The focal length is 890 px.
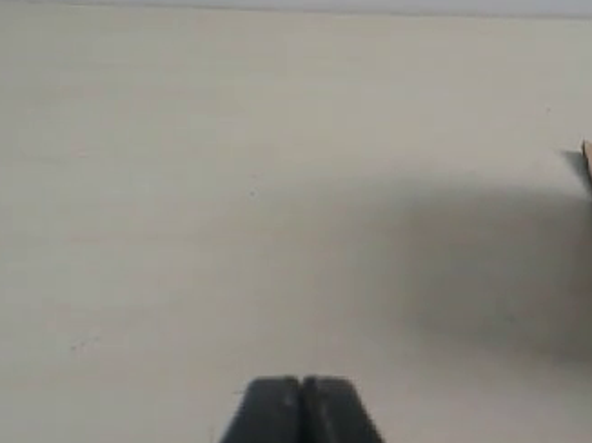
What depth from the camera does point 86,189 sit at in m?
0.474

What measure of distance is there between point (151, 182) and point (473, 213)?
176 millimetres

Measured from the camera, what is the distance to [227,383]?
1.214ft

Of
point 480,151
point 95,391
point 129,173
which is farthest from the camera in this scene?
point 480,151

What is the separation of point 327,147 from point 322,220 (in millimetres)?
74

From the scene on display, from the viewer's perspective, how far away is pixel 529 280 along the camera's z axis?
0.445 meters

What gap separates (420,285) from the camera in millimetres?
433

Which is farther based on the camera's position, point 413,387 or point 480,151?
point 480,151

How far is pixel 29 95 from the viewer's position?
0.550 metres

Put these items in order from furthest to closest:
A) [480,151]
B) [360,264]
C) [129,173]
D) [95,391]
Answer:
[480,151]
[129,173]
[360,264]
[95,391]

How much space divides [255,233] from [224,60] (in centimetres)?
19.7

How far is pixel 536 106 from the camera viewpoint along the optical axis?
59.7cm

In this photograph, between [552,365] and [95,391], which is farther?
[552,365]

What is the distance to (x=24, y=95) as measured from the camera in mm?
549

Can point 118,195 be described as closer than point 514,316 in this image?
No

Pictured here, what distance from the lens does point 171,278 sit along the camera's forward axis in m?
0.421

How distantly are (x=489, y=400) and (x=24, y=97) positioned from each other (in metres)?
0.336

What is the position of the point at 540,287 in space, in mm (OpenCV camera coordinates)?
(120, 33, 440)

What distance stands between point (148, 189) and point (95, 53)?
16.8 cm

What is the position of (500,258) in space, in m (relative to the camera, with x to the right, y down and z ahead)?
(0.104, 0.019, 0.456)

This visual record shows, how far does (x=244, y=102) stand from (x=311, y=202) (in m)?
0.115

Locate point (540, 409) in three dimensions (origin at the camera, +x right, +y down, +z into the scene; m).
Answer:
(0.102, 0.078, 0.374)

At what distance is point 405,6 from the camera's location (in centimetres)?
70.7
